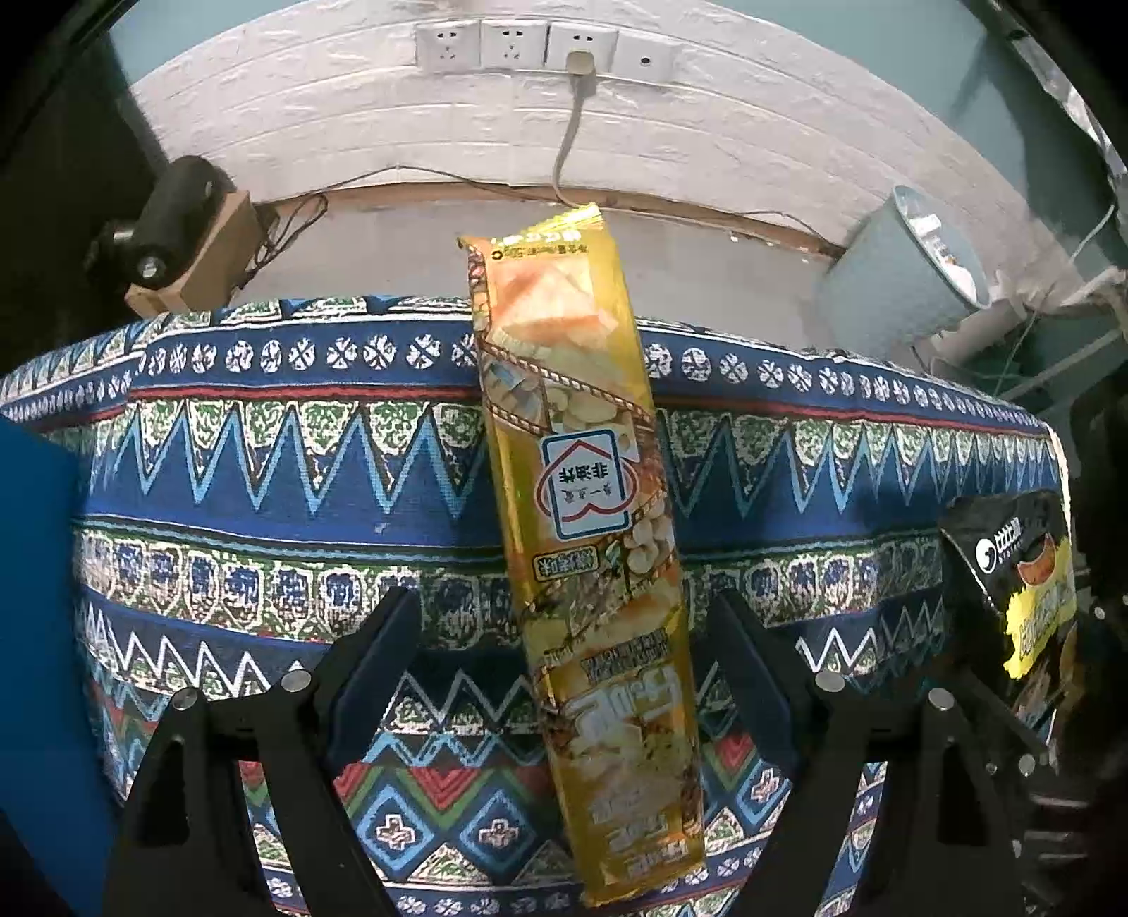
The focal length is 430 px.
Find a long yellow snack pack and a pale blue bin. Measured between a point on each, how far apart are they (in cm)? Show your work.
Long yellow snack pack: at (565, 386), depth ≈ 9.8 cm
Pale blue bin: at (887, 294), depth ≈ 46.4 cm
Offset across the image ≈ 54.0 cm
Depth offset = 46.4 - 9.8 = 36.6 cm
Total distance = √(offset across the image² + depth offset²) = √(54.0² + 36.6²) = 65.2 cm
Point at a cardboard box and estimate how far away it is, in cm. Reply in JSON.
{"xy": [233, 240], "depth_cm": 47.8}
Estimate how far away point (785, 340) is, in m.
0.622
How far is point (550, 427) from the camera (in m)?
0.097
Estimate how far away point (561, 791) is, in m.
0.092
